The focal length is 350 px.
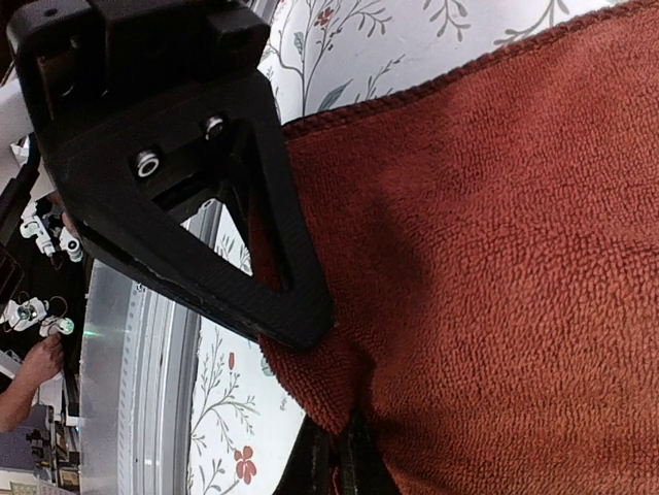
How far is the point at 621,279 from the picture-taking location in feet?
0.161

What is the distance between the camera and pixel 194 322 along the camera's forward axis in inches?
8.76

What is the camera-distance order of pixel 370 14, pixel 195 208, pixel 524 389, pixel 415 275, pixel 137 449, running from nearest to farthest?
pixel 524 389, pixel 415 275, pixel 195 208, pixel 370 14, pixel 137 449

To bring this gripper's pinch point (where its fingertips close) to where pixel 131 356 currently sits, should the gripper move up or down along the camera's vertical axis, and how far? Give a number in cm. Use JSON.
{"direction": "down", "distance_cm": 4.8}

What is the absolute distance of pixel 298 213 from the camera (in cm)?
9.5

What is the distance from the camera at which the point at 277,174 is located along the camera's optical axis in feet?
0.306

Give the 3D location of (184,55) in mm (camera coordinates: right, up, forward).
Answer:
(-38, 49, 77)

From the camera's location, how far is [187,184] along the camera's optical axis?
0.342 ft

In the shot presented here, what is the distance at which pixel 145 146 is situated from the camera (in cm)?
7.0

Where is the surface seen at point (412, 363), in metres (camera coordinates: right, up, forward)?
(0.020, -0.028, 0.080)

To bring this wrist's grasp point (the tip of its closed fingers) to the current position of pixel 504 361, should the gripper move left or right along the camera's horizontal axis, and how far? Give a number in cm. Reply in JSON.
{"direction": "right", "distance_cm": 3.4}

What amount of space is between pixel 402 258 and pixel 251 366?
0.090m

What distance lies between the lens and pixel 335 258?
103mm

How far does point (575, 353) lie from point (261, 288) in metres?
0.071

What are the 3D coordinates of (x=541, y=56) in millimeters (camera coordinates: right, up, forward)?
(60, 54, 79)

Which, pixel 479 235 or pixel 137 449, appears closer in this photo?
pixel 479 235

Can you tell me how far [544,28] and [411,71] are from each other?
0.052 metres

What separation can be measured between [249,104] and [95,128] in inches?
1.67

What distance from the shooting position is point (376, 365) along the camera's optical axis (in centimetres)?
8.9

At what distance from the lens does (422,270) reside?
8.4cm

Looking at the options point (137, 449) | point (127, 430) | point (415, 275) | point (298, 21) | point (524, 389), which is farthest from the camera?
point (127, 430)

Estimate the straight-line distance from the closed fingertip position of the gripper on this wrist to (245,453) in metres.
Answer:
0.069

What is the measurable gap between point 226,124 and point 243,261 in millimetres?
89

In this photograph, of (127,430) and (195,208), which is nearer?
(195,208)

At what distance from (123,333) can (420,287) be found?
0.333 m

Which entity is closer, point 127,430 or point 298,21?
point 298,21

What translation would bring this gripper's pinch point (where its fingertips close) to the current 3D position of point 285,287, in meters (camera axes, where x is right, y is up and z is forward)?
(-0.014, 0.041, 0.002)
